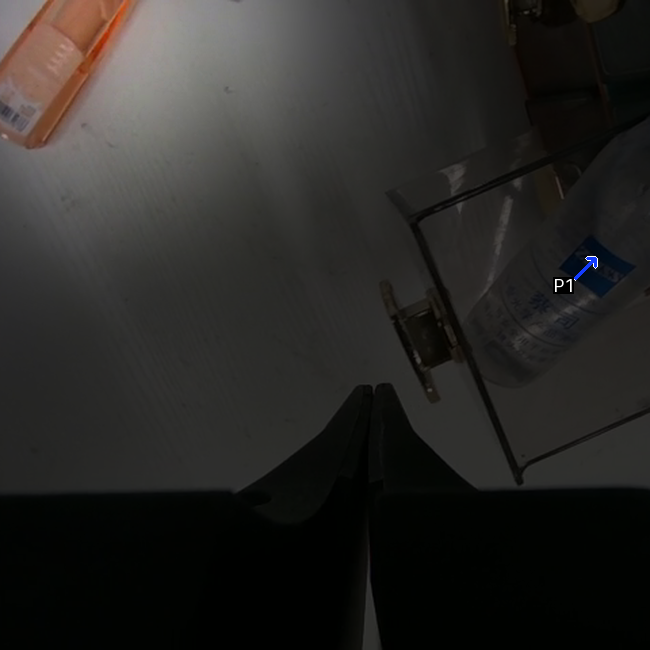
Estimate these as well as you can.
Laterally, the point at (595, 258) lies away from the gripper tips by five centimetres right.
